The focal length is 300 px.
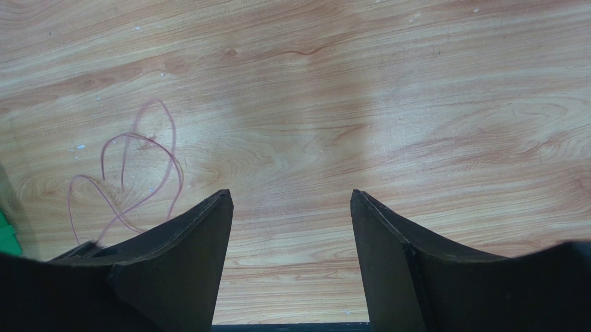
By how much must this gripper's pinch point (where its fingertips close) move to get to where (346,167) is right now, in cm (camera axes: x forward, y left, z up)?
(9.1, -4.4, 1.5)

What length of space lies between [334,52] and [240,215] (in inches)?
6.26

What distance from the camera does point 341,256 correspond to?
0.868 ft

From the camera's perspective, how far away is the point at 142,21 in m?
0.236

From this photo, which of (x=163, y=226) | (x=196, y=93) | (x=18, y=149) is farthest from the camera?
(x=18, y=149)

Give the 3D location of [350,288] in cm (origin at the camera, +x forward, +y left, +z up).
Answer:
(27.3, -5.4, -11.4)

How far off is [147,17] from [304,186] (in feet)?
0.608

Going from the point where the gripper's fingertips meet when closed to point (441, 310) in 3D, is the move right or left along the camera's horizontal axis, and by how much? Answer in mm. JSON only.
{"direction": "right", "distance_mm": 31}

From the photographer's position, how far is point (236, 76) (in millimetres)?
236

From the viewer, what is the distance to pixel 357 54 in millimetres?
215

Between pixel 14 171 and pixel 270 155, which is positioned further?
pixel 14 171

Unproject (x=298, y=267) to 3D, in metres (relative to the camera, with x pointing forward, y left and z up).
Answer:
(0.276, -0.006, -0.095)

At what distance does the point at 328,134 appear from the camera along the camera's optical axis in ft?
0.773

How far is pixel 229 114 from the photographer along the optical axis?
0.246 metres

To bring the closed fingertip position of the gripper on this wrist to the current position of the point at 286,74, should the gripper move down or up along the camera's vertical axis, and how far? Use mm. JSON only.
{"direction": "up", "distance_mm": 87}

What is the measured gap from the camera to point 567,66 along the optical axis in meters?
0.194

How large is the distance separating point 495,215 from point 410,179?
0.234 feet

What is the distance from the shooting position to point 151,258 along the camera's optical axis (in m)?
0.069

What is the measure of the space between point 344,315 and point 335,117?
0.188 metres

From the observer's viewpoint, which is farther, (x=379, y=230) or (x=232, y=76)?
(x=232, y=76)

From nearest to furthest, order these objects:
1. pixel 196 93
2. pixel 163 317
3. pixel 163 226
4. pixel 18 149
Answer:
1. pixel 163 317
2. pixel 163 226
3. pixel 196 93
4. pixel 18 149

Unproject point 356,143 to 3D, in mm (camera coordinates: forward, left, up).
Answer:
(234, -51, 17)

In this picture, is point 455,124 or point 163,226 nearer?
point 163,226

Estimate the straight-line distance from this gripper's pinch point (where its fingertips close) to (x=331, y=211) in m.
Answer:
0.112

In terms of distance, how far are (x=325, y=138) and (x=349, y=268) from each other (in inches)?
4.75

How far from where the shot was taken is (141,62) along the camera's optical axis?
0.807 feet

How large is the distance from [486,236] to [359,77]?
16.3 centimetres
